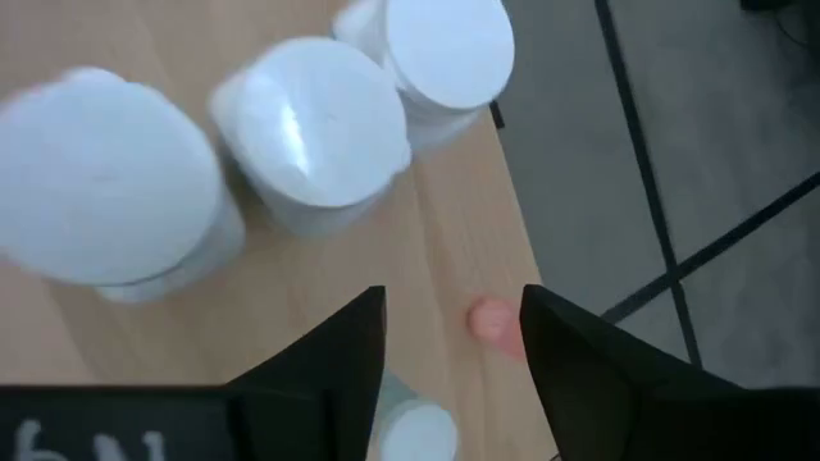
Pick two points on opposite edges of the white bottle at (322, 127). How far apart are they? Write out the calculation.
Real size ≈ 4.2 cm
Endpoints: (248, 176), (391, 83)
Size in pixels = √((391 - 248)² + (176 - 83)²) = 171 px
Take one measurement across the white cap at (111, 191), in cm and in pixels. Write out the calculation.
Real size ≈ 4.0 cm
Endpoints: (111, 73), (111, 283)
Size in pixels = 283 - 73 = 210 px
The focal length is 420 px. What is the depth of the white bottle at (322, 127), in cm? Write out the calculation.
Depth = focal length · real size / size in pixels = 420 · 4.2 / 171 = 10.3 cm
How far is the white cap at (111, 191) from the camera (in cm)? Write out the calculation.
Depth = focal length · real size / size in pixels = 420 · 4.0 / 210 = 8.0 cm
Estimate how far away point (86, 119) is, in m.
0.08
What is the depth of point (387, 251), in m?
0.19
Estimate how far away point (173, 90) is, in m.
0.16
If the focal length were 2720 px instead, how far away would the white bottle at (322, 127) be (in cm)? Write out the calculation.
Depth = focal length · real size / size in pixels = 2720 · 4.2 / 171 = 66.8 cm
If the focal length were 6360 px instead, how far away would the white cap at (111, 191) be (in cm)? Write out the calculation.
Depth = focal length · real size / size in pixels = 6360 · 4.0 / 210 = 121.1 cm
